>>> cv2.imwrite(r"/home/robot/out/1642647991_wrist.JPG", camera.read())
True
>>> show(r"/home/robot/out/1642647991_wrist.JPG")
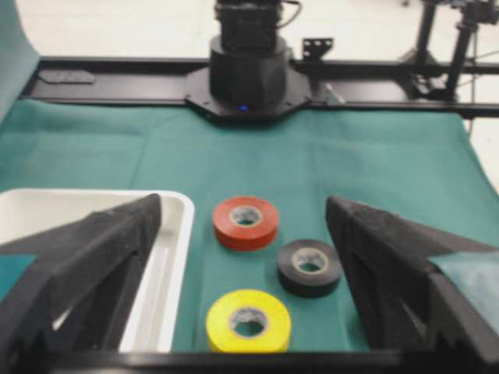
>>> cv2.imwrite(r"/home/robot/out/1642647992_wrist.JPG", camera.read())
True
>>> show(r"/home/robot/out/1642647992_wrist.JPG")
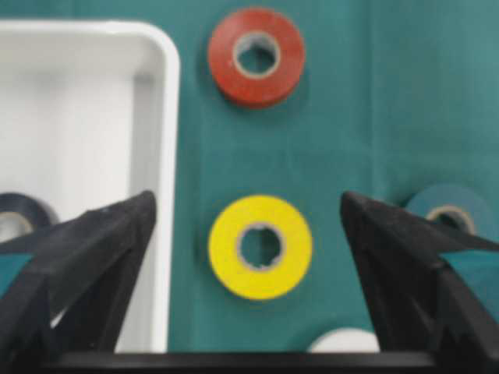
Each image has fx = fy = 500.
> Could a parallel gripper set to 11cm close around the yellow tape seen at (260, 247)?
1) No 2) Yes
2
